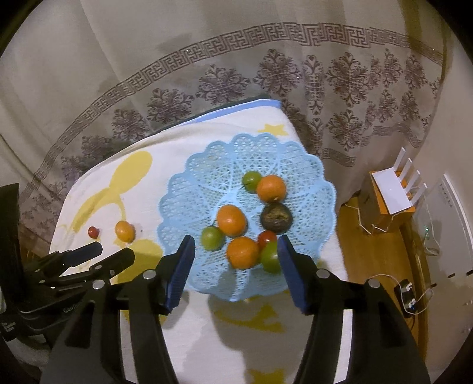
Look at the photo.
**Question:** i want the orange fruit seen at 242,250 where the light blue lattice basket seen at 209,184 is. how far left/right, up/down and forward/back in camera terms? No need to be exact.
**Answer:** left by 2 inches, then up by 3 inches, then forward by 3 inches

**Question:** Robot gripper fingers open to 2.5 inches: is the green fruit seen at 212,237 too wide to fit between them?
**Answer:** no

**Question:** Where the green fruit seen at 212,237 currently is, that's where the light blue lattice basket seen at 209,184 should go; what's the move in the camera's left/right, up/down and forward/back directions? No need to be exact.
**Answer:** right by 0 inches, then down by 3 inches, then back by 2 inches

